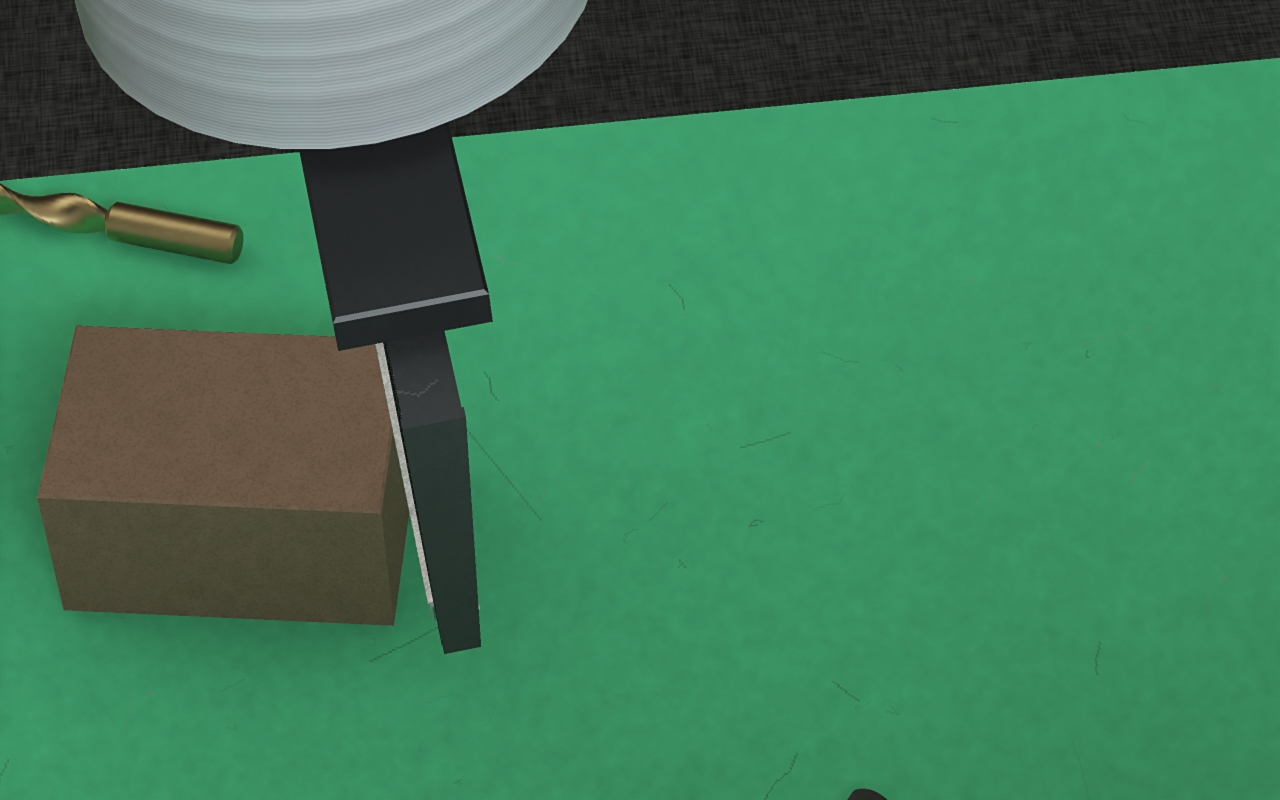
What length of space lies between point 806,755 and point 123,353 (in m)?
0.211

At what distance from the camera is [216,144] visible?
2199mm

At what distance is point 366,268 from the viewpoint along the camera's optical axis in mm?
419

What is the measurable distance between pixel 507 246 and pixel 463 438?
59.9 cm

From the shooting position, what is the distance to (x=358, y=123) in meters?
0.427

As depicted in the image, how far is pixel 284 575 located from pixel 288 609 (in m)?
0.015

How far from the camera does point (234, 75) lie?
42.2 cm

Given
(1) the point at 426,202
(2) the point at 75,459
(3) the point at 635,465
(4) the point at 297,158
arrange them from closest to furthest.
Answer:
(1) the point at 426,202 → (2) the point at 75,459 → (3) the point at 635,465 → (4) the point at 297,158

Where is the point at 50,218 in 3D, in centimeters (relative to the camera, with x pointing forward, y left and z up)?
(101.4, 17.4, 5.3)

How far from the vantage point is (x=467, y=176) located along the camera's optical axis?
3.386 ft

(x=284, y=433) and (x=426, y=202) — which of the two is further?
(x=284, y=433)

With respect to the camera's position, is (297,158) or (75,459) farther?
(297,158)

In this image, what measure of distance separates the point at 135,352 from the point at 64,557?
5.8 cm

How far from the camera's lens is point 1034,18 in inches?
89.13

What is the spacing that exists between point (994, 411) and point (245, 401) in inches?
8.39

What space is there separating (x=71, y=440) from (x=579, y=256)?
178mm

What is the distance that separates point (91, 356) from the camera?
92.1 centimetres

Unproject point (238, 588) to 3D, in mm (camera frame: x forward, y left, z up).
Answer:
(917, 107, -50)

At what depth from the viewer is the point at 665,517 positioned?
0.949 meters

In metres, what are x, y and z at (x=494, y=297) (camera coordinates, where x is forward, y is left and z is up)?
(1.001, 0.042, 0.030)

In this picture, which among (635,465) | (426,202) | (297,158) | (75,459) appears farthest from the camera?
(297,158)

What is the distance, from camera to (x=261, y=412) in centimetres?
90.8
